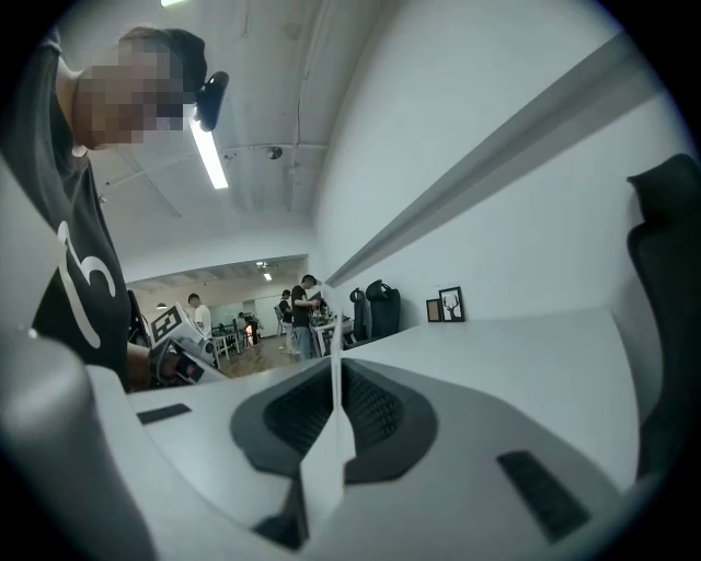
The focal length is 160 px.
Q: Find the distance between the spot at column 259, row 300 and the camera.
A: It's about 433.7 centimeters away.
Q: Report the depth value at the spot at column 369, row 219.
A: 126.6 centimeters or so.
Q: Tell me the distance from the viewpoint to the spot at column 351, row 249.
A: About 167.7 centimeters from the camera.
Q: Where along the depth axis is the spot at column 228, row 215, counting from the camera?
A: Looks like 253.1 centimeters.
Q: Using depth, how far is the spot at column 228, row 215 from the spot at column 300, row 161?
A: They're about 172.6 centimeters apart.
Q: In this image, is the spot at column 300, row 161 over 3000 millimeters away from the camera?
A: No
